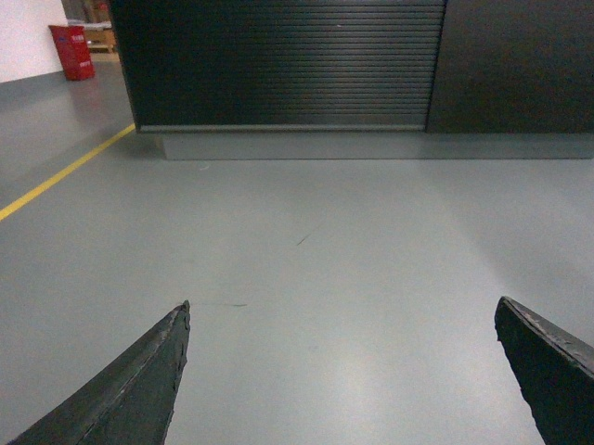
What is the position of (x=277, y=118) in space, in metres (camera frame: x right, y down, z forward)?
(-0.127, -0.522, 1.725)

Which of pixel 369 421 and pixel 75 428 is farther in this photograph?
pixel 369 421

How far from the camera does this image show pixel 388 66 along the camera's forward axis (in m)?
1.61

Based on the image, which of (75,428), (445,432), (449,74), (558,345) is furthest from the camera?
(449,74)

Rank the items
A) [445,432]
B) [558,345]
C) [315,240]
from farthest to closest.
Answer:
1. [315,240]
2. [445,432]
3. [558,345]

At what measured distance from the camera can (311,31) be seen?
1547 millimetres

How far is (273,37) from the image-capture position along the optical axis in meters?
1.56

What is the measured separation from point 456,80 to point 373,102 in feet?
1.20

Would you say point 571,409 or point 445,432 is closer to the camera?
point 571,409

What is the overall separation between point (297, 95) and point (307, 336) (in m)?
1.17

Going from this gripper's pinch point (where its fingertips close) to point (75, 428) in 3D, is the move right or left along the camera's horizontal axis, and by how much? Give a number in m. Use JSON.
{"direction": "left", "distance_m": 0.048}

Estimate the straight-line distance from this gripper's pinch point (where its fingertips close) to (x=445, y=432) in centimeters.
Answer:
73.0

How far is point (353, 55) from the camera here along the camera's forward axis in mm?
1592

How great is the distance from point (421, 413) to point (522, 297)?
0.48 meters

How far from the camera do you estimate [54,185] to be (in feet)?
5.35

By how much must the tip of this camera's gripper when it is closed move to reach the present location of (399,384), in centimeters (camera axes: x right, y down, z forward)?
(18.8, 30.0, 67.5)

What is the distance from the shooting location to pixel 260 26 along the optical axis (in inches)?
60.60

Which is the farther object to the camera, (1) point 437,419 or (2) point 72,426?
(1) point 437,419

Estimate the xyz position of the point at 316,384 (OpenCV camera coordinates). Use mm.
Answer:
(22, 323, 777)

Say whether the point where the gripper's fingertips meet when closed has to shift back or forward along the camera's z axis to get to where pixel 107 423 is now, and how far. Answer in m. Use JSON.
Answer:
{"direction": "back", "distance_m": 0.036}

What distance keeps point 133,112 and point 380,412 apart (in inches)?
64.23

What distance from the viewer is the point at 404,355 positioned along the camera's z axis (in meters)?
0.84

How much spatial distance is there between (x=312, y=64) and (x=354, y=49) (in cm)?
18.7

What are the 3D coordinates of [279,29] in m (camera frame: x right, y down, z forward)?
(-0.107, -0.841, 1.545)

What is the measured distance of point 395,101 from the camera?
5.527 ft

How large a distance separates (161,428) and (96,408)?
0.074 ft

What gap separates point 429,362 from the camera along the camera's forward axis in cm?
82.1
